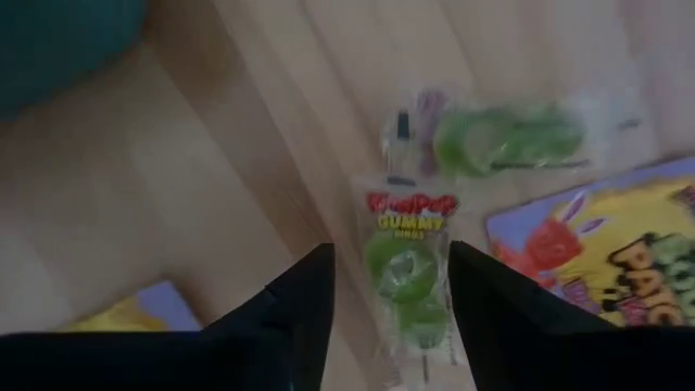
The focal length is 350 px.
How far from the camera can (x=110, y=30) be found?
9.4 cm

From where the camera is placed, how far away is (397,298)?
0.12 m

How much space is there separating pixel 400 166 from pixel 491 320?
55 millimetres

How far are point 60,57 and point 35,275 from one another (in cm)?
7.5

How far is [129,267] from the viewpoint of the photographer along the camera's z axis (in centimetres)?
11.8

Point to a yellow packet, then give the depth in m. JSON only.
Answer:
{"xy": [608, 252], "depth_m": 0.117}

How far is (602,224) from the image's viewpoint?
117mm

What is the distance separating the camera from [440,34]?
10.9cm

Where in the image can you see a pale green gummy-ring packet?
(404, 266)

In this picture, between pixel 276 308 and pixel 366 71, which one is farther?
pixel 366 71

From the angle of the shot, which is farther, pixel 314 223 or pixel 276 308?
pixel 314 223

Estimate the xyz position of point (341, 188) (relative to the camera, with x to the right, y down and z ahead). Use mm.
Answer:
(-3, -3, 116)

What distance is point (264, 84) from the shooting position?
4.33 inches

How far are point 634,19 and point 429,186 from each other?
83 mm

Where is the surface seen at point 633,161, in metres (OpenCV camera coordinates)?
(0.095, -0.012, 0.118)

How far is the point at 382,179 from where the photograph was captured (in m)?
0.12

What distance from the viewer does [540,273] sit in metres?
0.12

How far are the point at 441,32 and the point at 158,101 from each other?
0.298 feet
